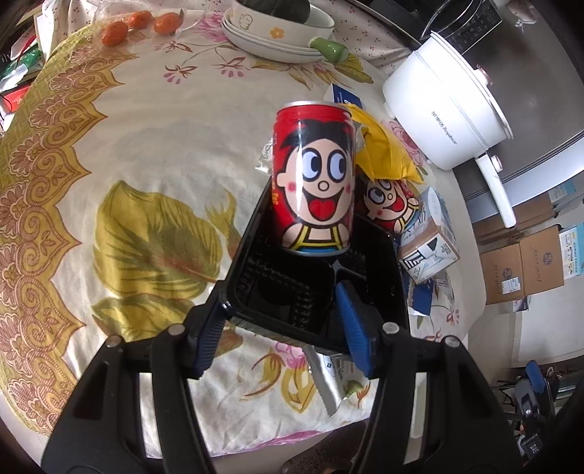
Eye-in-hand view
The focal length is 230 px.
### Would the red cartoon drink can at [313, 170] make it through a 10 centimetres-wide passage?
Yes.

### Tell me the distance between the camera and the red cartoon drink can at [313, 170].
11.2 centimetres.

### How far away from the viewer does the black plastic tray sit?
11.4 centimetres.

